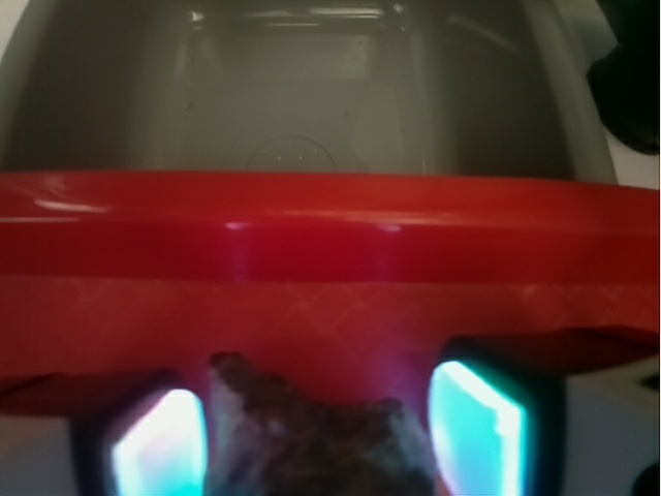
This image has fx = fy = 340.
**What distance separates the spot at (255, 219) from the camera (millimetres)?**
roughly 53 millimetres

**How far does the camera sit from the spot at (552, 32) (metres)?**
roughly 0.092 metres

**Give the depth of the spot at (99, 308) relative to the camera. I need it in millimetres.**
roughly 61 millimetres

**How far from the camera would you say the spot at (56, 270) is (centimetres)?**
roughly 6.1 centimetres

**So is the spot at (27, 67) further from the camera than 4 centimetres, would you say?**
yes

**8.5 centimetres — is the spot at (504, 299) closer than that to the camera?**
yes

